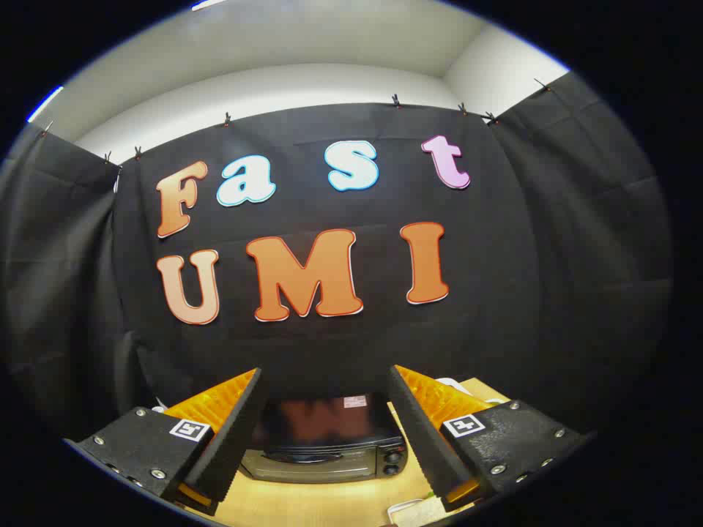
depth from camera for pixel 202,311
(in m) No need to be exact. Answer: 0.70 m
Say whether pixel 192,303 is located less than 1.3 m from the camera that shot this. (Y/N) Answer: Y
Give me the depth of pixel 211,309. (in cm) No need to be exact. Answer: 71 cm
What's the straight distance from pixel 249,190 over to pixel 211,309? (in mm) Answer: 498 mm
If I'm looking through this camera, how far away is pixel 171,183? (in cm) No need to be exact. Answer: 74 cm
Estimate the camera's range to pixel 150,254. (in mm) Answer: 706 mm
